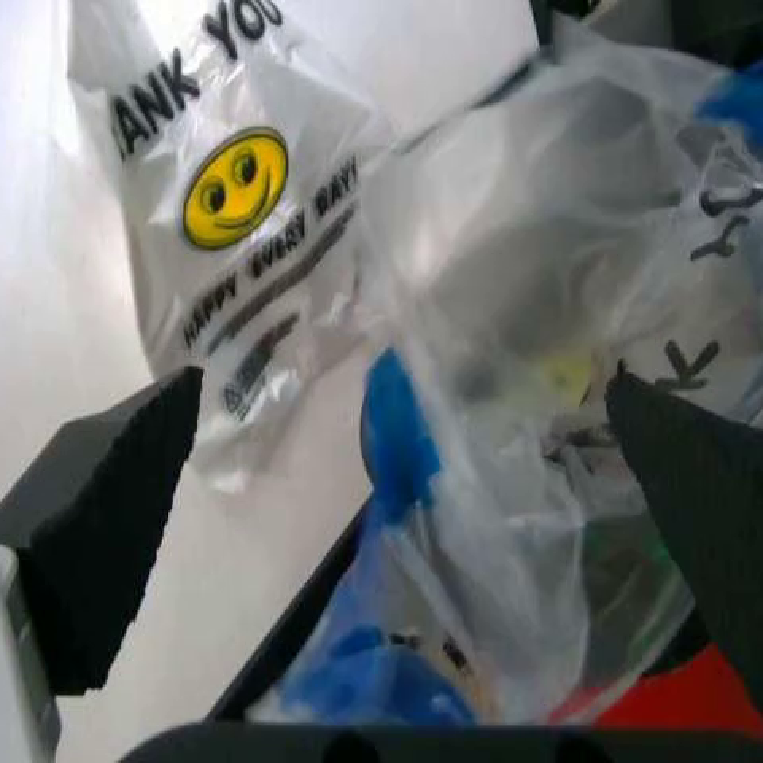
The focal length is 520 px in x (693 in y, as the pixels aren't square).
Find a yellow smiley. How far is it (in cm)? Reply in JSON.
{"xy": [237, 186], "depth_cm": 46.9}
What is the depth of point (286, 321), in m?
0.52
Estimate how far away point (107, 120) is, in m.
0.39
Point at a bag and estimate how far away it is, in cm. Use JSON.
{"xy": [237, 139], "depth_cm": 46.3}
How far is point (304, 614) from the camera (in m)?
0.58
